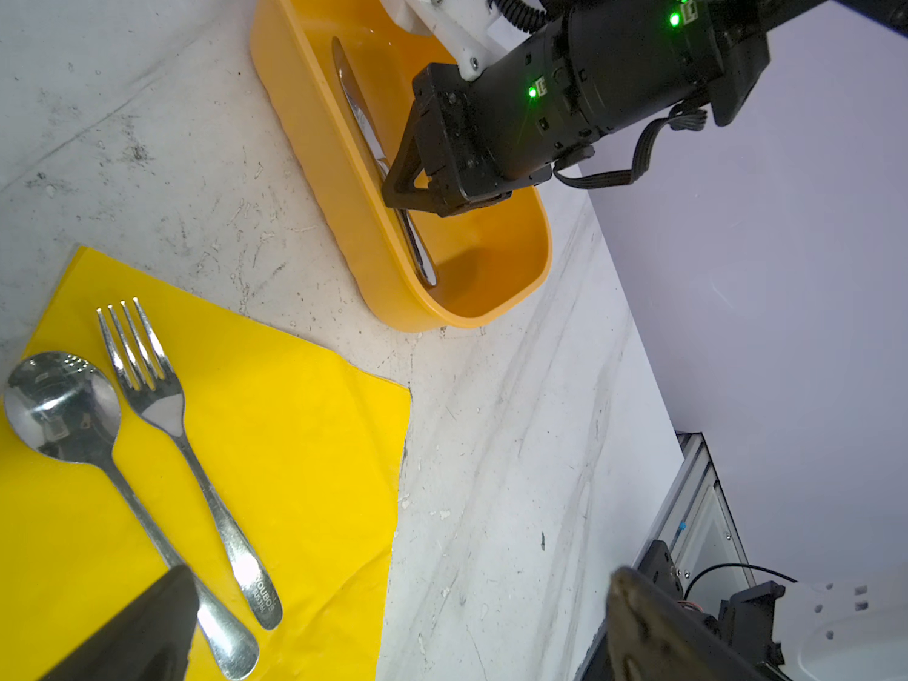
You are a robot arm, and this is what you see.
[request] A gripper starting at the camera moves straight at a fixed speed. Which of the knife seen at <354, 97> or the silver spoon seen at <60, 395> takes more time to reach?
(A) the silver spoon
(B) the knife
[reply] B
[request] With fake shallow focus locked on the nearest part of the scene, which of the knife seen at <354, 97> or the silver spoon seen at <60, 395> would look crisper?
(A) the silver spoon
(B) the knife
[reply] A
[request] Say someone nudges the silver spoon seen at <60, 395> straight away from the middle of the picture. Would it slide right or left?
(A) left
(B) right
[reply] A
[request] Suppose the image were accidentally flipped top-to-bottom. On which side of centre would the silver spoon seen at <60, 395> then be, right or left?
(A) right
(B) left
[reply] B
